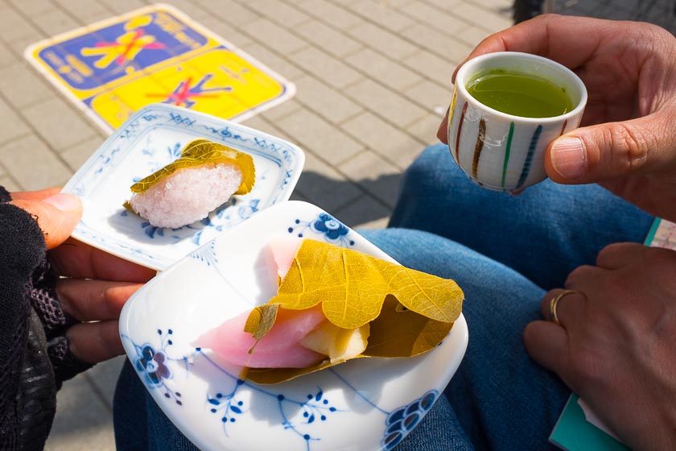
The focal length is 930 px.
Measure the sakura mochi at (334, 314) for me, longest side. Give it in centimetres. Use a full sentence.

A ruler laid along the sakura mochi at (334, 314) would read about 10.5 cm.

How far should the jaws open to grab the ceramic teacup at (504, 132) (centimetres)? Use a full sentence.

Width-wise, the ceramic teacup at (504, 132) comes in at 5.9 cm.

